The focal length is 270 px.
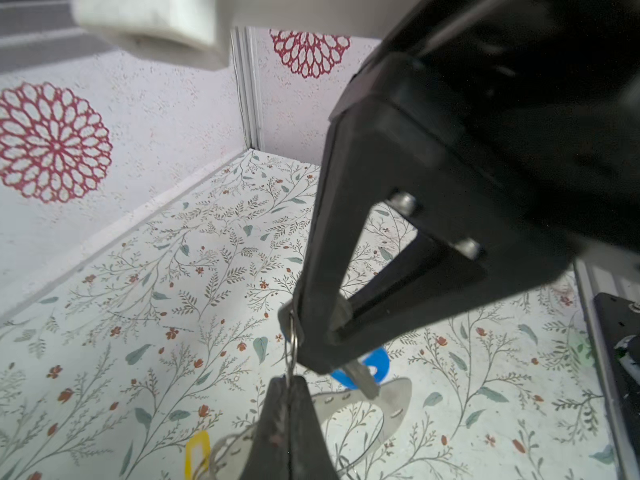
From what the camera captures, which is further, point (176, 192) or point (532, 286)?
point (176, 192)

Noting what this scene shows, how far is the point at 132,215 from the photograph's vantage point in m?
0.522

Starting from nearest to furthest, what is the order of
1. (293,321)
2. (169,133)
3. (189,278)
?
(293,321) < (189,278) < (169,133)

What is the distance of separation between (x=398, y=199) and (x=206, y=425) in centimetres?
32.0

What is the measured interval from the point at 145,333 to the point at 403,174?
0.404 m

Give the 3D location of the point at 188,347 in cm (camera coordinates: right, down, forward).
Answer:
(-17.3, 13.2, 33.5)

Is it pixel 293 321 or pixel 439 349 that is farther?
pixel 439 349

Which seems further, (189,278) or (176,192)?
(176,192)

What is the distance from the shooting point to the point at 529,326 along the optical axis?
392 millimetres

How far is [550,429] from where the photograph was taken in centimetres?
30.8

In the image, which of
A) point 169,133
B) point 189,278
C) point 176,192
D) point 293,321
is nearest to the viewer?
point 293,321

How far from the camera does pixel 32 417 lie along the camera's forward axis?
0.264 meters

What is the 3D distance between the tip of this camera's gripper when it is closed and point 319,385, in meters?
0.248

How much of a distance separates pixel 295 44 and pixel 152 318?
1.998ft

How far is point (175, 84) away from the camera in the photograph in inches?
20.95

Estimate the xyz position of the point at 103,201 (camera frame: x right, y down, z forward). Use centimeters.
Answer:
(-41.4, -6.9, 46.6)

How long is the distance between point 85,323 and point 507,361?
557 millimetres

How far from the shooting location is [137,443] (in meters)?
0.260

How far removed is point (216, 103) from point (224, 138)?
0.286 ft

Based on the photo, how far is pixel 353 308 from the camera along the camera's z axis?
102 millimetres

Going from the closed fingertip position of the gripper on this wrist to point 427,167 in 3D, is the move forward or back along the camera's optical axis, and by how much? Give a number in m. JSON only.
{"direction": "back", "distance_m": 0.032}

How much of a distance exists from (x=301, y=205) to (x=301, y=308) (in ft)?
1.587

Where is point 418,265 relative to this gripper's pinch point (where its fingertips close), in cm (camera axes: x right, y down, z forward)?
(4.6, -4.2, 0.5)

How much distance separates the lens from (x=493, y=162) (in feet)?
0.209

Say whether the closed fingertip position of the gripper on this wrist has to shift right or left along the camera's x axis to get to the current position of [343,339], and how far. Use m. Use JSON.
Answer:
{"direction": "right", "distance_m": 0.020}

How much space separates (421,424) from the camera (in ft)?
0.980

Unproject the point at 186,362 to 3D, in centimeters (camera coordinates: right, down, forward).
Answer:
(-16.9, 14.4, 32.1)
